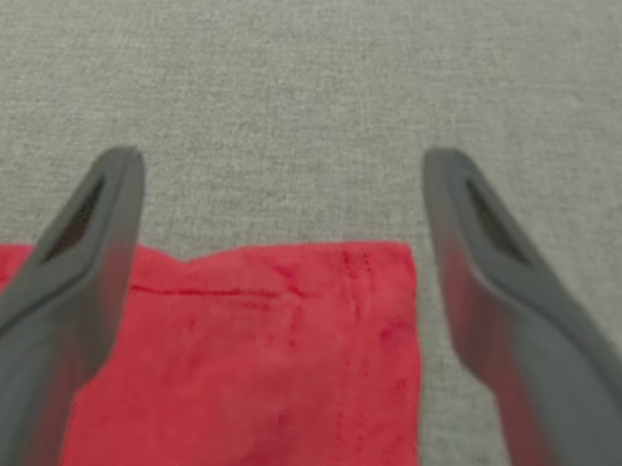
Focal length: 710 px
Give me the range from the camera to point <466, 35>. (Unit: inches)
Depth: 10.5 in.
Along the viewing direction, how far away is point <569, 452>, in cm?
7.0 cm.
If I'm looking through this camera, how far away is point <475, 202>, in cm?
9.4 cm from the camera.
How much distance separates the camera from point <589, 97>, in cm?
Point <589, 97> sits about 24.1 cm away.
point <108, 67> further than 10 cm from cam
yes
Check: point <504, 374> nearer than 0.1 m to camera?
yes
